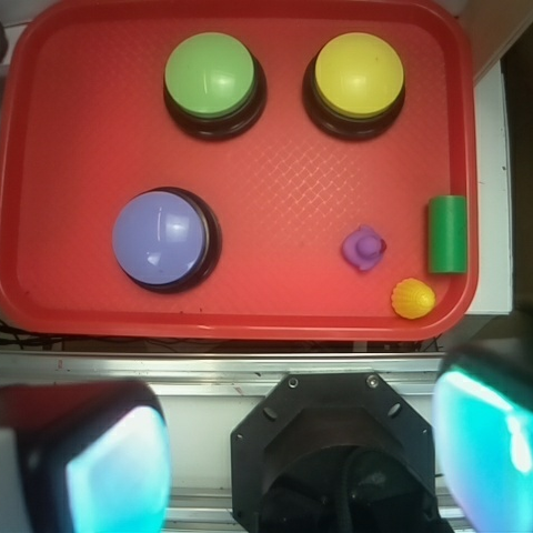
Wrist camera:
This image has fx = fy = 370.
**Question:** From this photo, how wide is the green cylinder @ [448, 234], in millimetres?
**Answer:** 29 millimetres.

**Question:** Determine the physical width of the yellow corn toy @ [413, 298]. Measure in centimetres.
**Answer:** 3.5 centimetres.

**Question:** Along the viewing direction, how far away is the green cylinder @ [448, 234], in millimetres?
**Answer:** 285 millimetres.

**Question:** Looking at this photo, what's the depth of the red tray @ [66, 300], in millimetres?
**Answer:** 299 millimetres.

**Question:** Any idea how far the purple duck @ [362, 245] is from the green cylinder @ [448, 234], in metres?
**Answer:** 0.068 metres.

